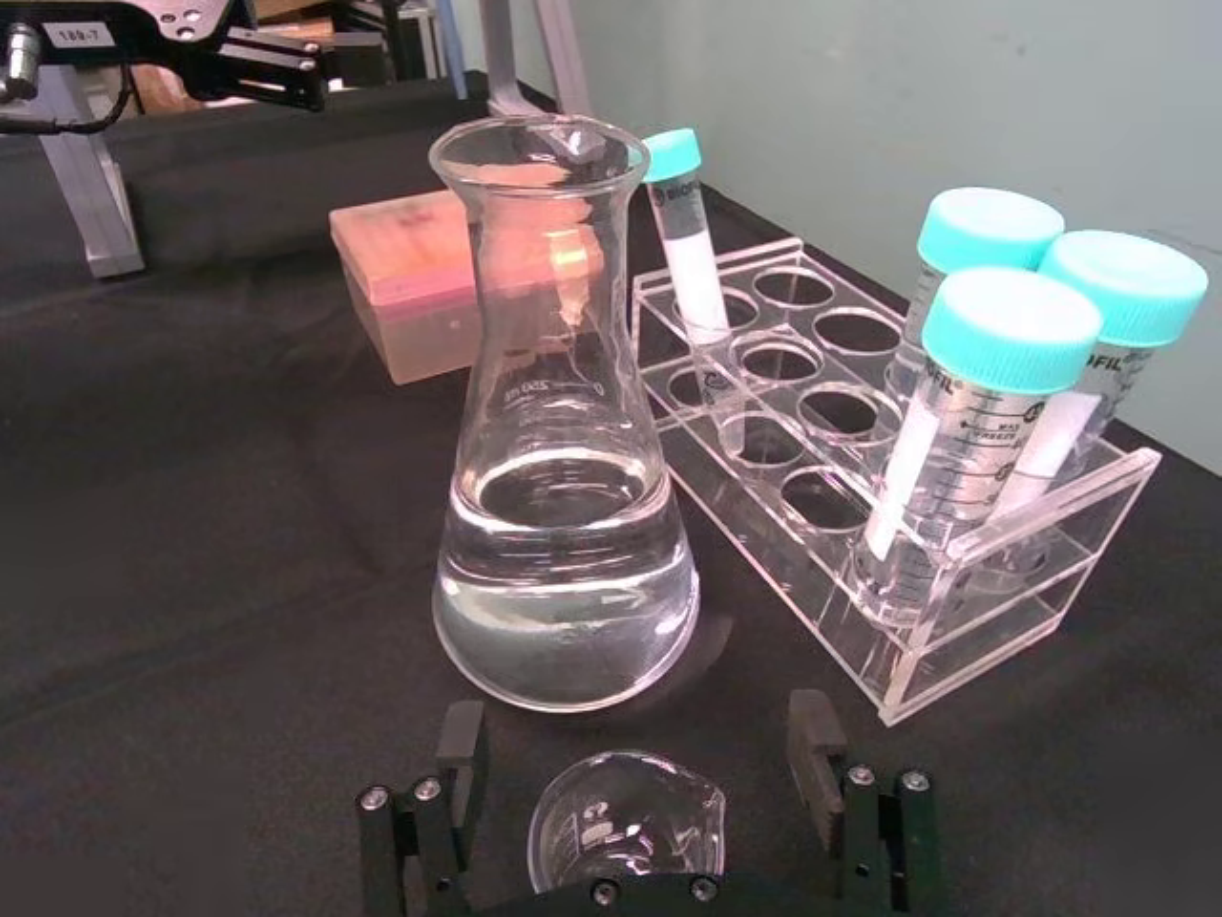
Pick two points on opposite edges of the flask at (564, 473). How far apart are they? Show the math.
True size: about 15.7 cm
Edges: (562, 117), (567, 711)
Apparent size = sqrt((567 - 562)^2 + (711 - 117)^2) = 594 px
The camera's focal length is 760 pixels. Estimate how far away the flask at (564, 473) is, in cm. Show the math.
Distance from the camera = focal length * true size / apparent size = 760 * 15.7 / 594 = 20.1 cm
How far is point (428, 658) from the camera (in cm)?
23.4
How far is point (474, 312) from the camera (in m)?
0.339
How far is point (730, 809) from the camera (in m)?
0.199
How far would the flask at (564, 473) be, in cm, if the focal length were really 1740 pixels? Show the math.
Distance from the camera = focal length * true size / apparent size = 1740 * 15.7 / 594 = 46.0 cm
